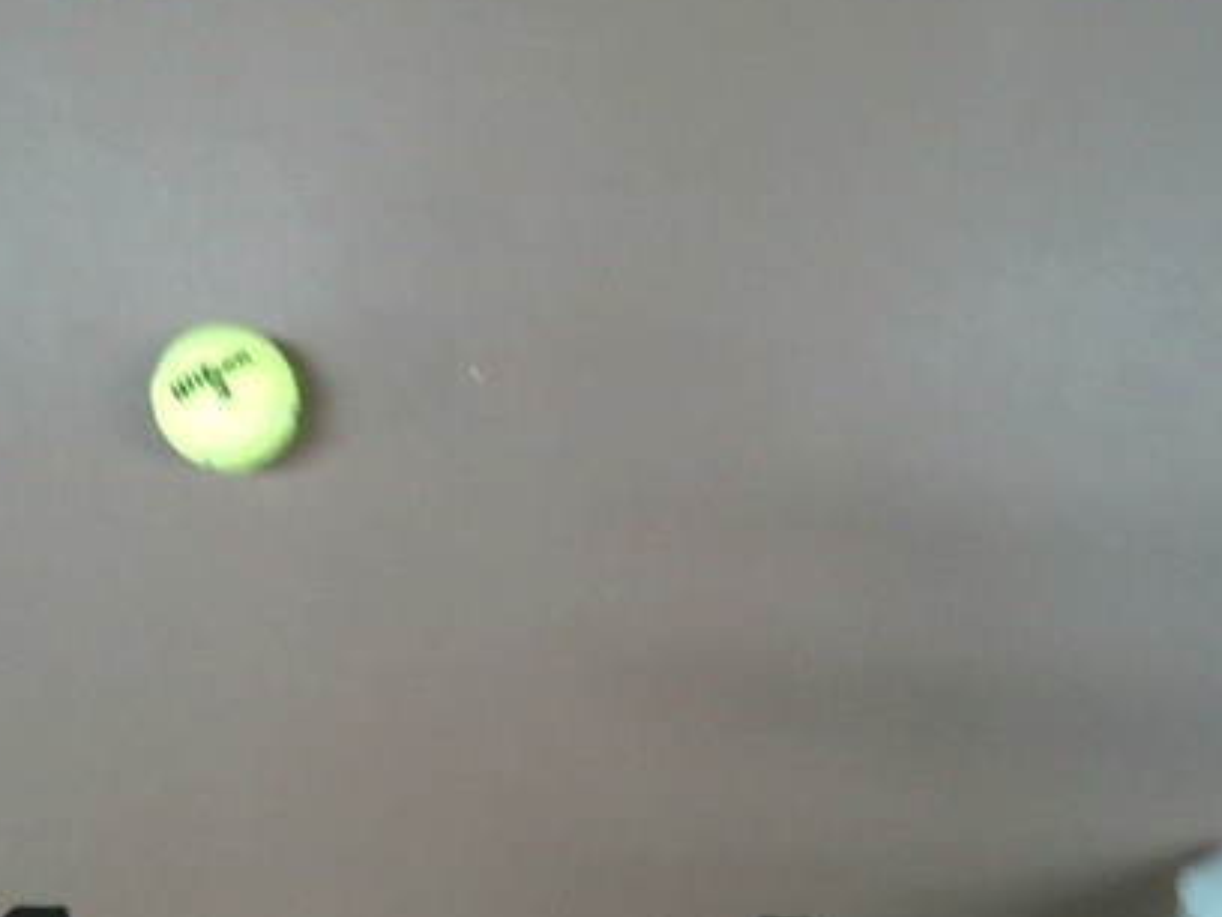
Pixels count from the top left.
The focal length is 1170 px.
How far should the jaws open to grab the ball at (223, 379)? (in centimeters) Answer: 7.1
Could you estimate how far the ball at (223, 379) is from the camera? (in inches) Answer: 21.1
